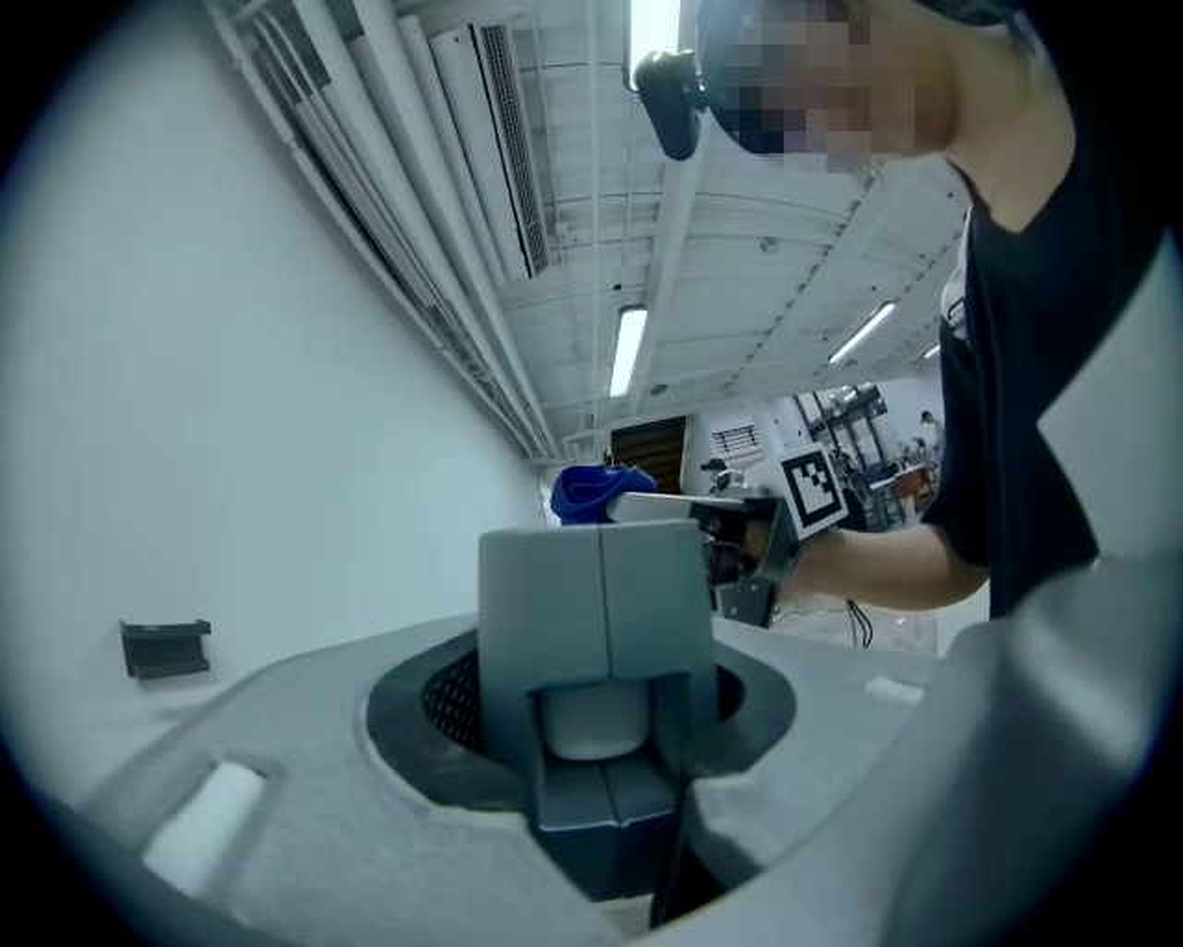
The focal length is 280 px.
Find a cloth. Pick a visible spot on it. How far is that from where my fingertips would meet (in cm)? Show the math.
Where the fingertips would meet: at (604, 599), depth ~ 11.0 cm
Cloth: at (581, 494), depth ~ 20.6 cm
Ahead = object depth - fingertip depth = 20.6 - 11.0 = 9.6 cm
Right of the fingertips ~ -1.1 cm
Down from the fingertips ~ -3.6 cm
Straight-line distance = sqrt(ahead**2 + right**2 + down**2) = sqrt(9.6**2 + (-1.1)**2 + (-3.6)**2) = 10.3 cm
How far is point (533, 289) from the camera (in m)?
1.755
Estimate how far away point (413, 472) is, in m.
1.243
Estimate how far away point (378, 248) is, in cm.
98.1
